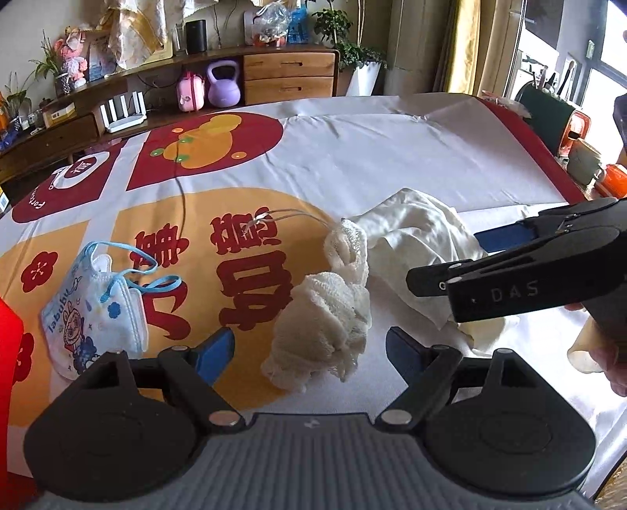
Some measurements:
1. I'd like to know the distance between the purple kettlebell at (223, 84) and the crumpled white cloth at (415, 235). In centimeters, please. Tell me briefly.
roughly 150.0 cm
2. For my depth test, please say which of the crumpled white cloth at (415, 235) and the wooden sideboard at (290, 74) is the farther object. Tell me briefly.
The wooden sideboard is the farther one.
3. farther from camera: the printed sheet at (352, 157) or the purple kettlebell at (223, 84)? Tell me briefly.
That would be the purple kettlebell.
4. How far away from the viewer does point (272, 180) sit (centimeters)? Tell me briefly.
The camera is 29.9 cm from point (272, 180).
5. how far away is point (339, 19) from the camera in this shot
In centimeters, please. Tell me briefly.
Roughly 125.4 cm from the viewpoint.
